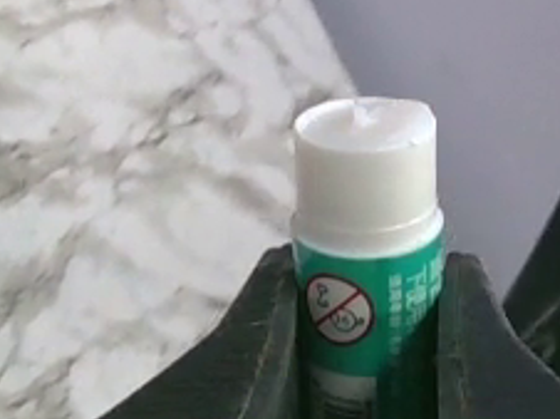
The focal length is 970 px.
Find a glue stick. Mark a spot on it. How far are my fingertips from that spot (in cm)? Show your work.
Where the fingertips would meet: pixel (380, 274), depth ≈ 14.9 cm
Glue stick: pixel (367, 363), depth ≈ 11.7 cm
Forward = object depth - fingertip depth = 11.7 - 14.9 = -3.2 cm
Right of the fingertips ≈ 0.0 cm
Down from the fingertips ≈ 0.7 cm
Straight-line distance = √(forward² + right² + down²) = √((-3.2)² + 0.0² + 0.7²) = 3.3 cm
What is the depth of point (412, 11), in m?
0.90
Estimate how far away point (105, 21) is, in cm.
66.7
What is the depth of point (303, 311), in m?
0.12
